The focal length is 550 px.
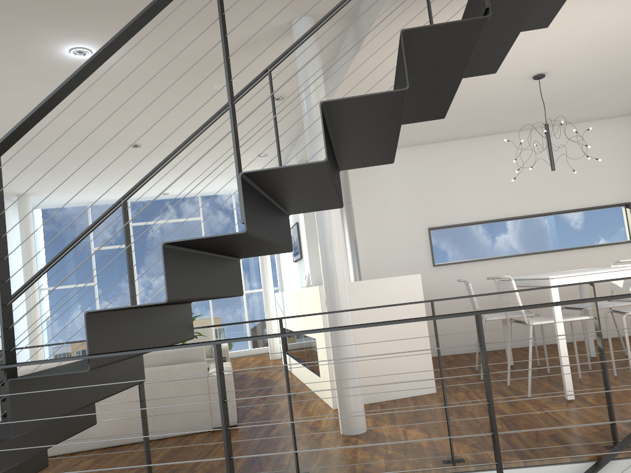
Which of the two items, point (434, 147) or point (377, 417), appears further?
point (434, 147)

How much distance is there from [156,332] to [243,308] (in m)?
6.07

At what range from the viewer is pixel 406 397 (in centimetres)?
381

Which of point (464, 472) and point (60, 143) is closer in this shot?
point (464, 472)

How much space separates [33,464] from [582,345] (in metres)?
4.67

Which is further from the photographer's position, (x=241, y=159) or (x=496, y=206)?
(x=241, y=159)

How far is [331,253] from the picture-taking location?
3079 millimetres

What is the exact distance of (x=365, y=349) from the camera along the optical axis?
12.4ft

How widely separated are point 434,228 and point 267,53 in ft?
9.17

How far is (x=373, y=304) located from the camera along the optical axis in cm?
383

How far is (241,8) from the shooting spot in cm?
302

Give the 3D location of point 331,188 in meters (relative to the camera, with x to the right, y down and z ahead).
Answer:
(0.05, -0.22, 1.91)

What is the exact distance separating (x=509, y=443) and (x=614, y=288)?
2.43 meters

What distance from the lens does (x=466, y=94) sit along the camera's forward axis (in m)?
4.29

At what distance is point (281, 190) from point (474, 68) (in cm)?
106

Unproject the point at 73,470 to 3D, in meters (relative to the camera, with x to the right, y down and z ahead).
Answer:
(-1.32, 1.19, 2.97)

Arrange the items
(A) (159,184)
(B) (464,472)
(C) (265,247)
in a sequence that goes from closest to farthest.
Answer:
(C) (265,247)
(B) (464,472)
(A) (159,184)

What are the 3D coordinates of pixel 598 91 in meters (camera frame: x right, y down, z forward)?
(2.39, -1.35, 4.62)

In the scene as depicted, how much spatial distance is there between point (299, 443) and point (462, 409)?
1.02m

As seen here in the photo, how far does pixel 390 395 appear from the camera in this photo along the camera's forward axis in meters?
3.79

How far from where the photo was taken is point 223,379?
1474 millimetres

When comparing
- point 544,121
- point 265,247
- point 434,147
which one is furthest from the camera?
point 434,147

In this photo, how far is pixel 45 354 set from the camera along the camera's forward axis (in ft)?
24.6
